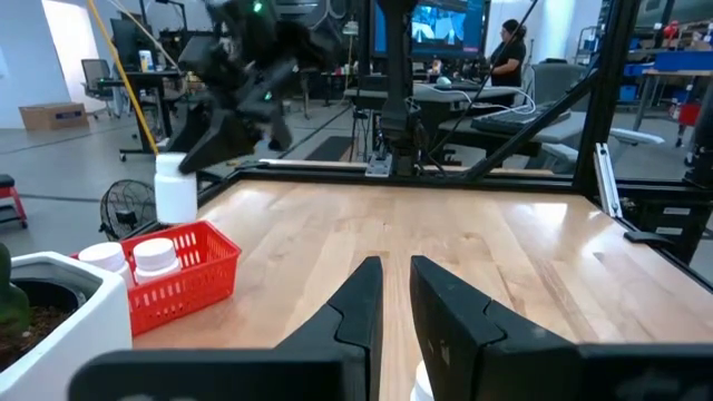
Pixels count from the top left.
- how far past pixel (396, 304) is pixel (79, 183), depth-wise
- 2.609 m
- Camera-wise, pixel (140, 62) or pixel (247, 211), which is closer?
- pixel (247, 211)
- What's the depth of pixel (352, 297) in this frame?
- 0.077 m
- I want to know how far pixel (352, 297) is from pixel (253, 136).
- 0.356 m
